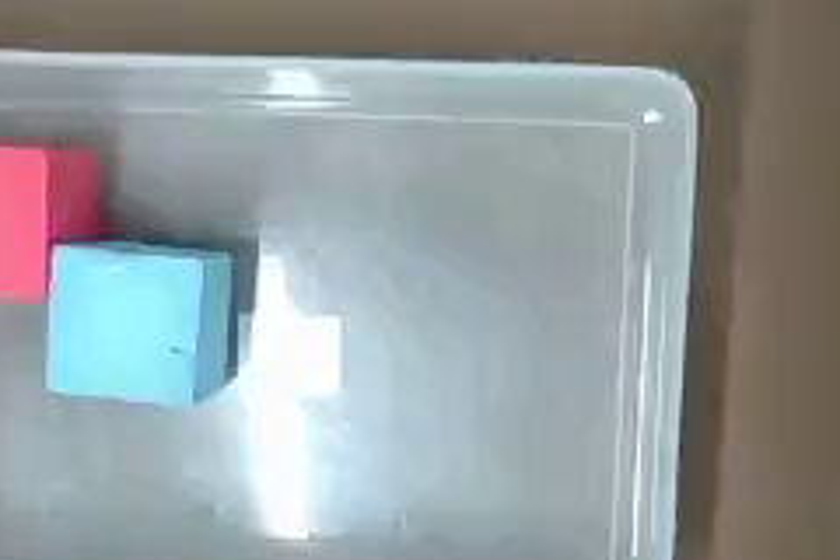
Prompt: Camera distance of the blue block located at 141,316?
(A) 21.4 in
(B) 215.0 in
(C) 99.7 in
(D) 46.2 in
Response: A

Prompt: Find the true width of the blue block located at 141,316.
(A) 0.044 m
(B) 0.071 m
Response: B

